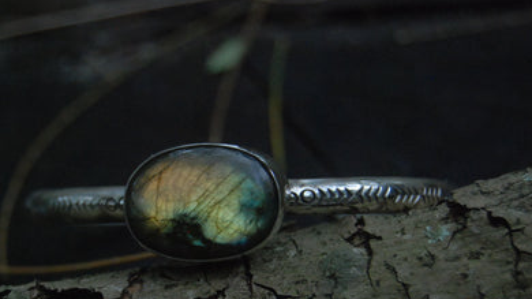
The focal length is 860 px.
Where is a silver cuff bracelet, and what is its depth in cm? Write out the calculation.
Position in the image: (223, 201)
Edge pixels: (26, 205), (448, 193)
Size in pixels = sqrt((448 - 26)**2 + (205 - 193)**2) = 422 px
Real size ~ 5.8 cm
Depth = focal length * real size / size in pixels = 860 * 5.8 / 422 = 11.8 cm
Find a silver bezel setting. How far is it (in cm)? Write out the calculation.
Position in the image: (235, 148)
Edge pixels: (124, 195), (284, 193)
Size in pixels = sqrt((284 - 124)**2 + (195 - 193)**2) = 160 px
Real size ~ 2.2 cm
Depth = focal length * real size / size in pixels = 860 * 2.2 / 160 = 11.8 cm
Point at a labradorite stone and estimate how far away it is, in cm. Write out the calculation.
Position in the image: (202, 202)
Edge pixels: (126, 206), (278, 200)
Size in pixels = sqrt((278 - 126)**2 + (206 - 200)**2) = 152 px
Real size ~ 2.1 cm
Depth = focal length * real size / size in pixels = 860 * 2.1 / 152 = 11.9 cm
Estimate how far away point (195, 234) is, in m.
0.117
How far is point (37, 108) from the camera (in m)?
0.177
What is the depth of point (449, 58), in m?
0.176
